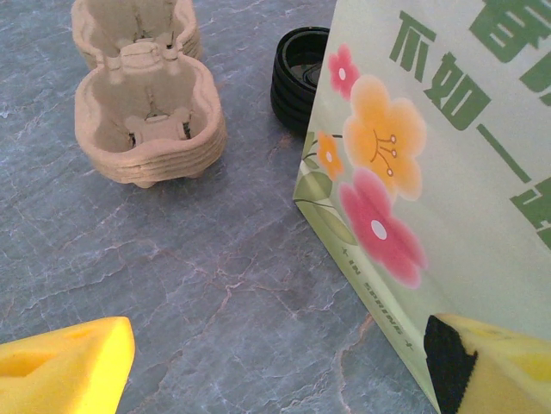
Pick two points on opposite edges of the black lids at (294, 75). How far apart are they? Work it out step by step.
Physical size: about 9.0 cm
Endpoints: (283, 125), (305, 27)
Size in the image = sqrt((305 - 283)^2 + (125 - 27)^2) = 100 px
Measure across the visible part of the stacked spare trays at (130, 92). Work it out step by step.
Physical size: about 10.6 cm
Endpoints: (75, 94), (216, 91)
Size in the image = sqrt((216 - 75)^2 + (94 - 91)^2) = 141 px
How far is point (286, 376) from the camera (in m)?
0.23
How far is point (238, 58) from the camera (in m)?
0.38
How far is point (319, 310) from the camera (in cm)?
25.5
